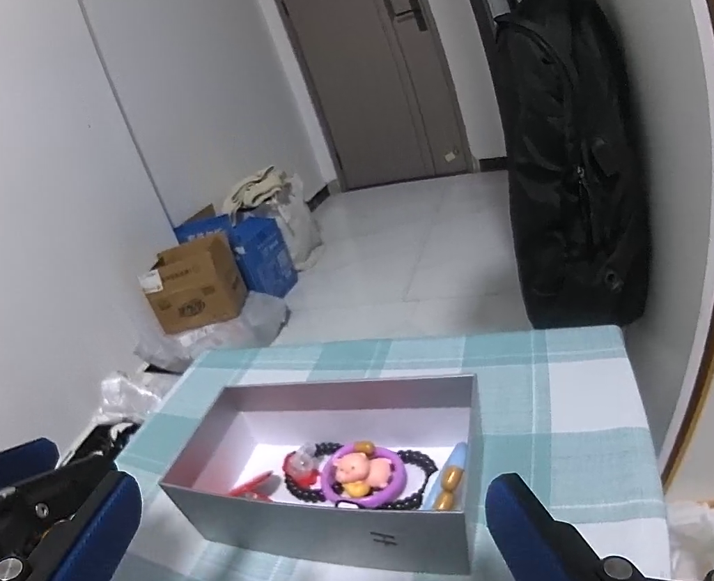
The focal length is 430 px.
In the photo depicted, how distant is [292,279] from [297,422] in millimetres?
1341

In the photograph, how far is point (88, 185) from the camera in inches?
42.81

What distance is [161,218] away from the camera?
4.496 ft

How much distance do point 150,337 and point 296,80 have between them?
1.853 metres

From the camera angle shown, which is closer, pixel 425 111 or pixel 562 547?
pixel 562 547

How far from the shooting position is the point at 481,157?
7.766 ft

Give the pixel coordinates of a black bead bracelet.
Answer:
[416, 461]

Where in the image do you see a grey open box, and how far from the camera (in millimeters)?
(305, 531), 197 millimeters

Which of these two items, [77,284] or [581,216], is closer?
[581,216]

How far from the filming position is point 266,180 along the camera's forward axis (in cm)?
151.7

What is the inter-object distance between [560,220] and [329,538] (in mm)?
399

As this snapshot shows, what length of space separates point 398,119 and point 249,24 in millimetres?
1021

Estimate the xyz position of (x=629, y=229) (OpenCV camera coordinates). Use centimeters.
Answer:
(30.0, -7.7, 40.3)

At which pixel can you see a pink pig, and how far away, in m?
[361,472], 0.240 m

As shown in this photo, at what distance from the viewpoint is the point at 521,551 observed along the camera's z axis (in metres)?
0.077

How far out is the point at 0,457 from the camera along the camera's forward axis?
0.147 m

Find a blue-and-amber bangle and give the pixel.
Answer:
[451,476]

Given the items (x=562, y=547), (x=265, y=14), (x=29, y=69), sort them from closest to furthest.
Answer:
(x=562, y=547)
(x=29, y=69)
(x=265, y=14)

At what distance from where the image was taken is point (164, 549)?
0.240m

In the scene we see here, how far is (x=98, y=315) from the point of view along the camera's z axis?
3.575 feet

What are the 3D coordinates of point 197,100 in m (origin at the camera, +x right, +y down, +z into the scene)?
(-0.641, -0.823, 1.598)
